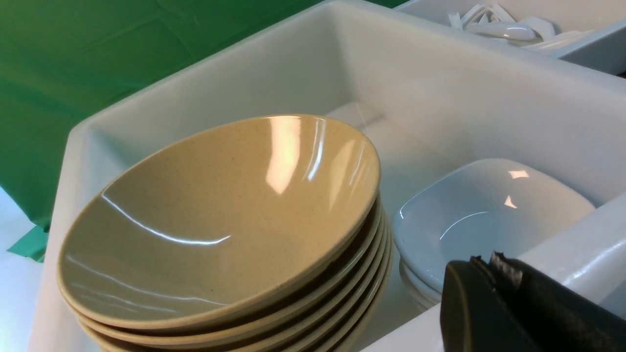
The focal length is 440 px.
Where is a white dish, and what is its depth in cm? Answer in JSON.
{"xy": [484, 210], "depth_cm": 35.2}
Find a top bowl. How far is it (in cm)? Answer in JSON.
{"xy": [220, 210], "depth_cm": 38.1}
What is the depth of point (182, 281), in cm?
33.6
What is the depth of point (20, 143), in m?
0.619
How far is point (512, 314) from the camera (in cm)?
9.4
